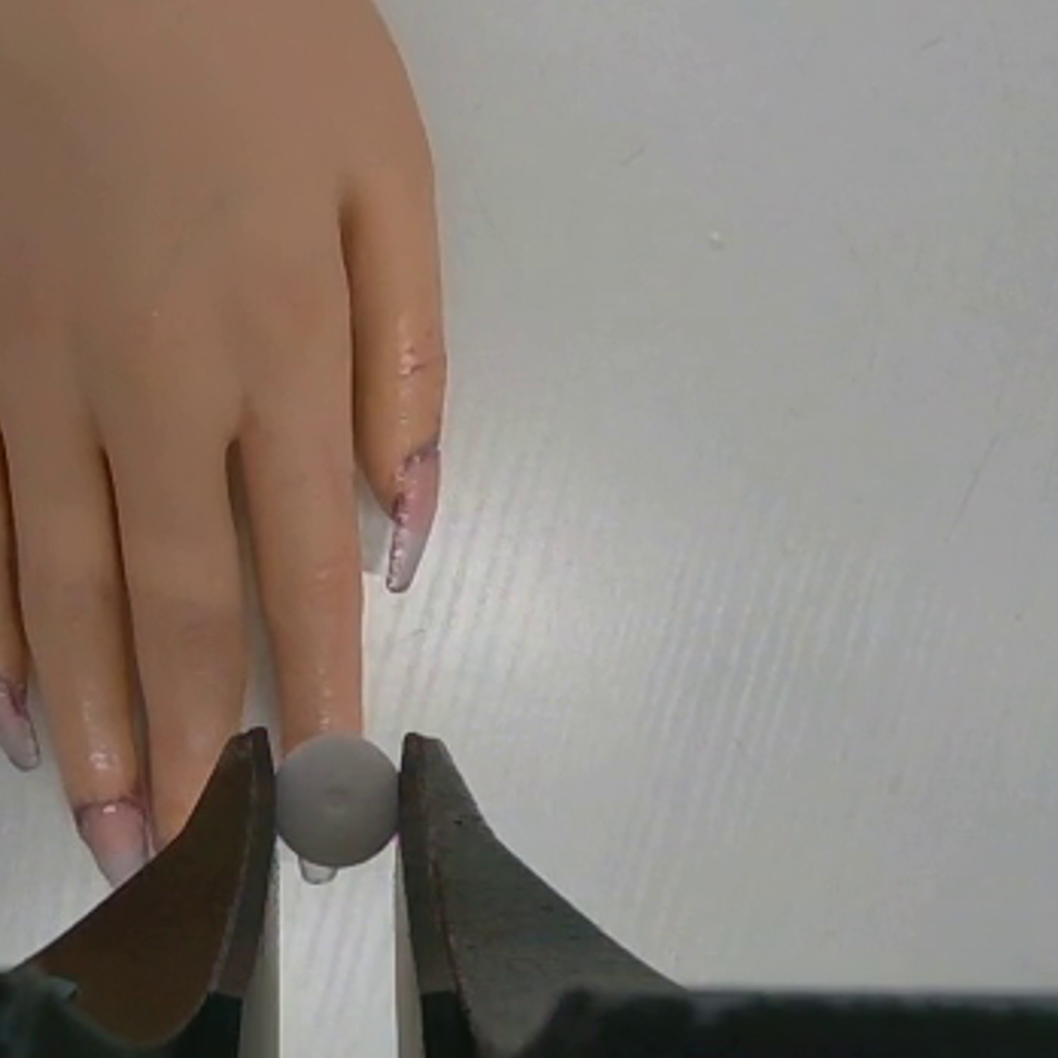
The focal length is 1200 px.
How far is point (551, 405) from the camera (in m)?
0.216
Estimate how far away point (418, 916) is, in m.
0.092
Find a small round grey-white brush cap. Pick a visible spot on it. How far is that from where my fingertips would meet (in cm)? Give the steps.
Where the fingertips would meet: pixel (346, 764), depth ≈ 14.9 cm
Small round grey-white brush cap: pixel (335, 776), depth ≈ 13.5 cm
Ahead = object depth - fingertip depth = 13.5 - 14.9 = -1.4 cm
Right of the fingertips ≈ -0.1 cm
Down from the fingertips ≈ 0.0 cm
Straight-line distance = √(ahead² + right² + down²) = √((-1.4)² + (-0.1)² + 0.0²) = 1.4 cm
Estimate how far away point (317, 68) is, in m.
0.164
